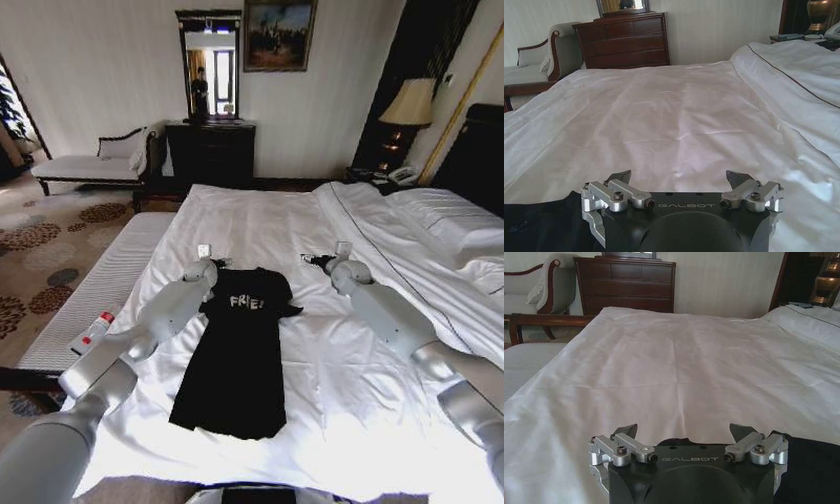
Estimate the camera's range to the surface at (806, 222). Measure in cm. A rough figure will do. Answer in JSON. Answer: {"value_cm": 34}
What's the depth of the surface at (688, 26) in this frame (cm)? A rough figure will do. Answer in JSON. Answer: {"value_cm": 291}
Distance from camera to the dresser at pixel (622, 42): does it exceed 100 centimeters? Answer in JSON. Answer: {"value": true}
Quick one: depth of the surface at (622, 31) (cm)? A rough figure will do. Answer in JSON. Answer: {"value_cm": 254}
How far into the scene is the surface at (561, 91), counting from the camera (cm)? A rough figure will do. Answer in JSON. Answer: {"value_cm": 105}
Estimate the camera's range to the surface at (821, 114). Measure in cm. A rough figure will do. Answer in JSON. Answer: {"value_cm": 47}
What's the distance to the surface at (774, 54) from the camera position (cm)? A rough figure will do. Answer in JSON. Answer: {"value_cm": 96}
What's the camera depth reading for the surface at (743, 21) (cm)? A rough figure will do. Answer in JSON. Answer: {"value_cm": 283}
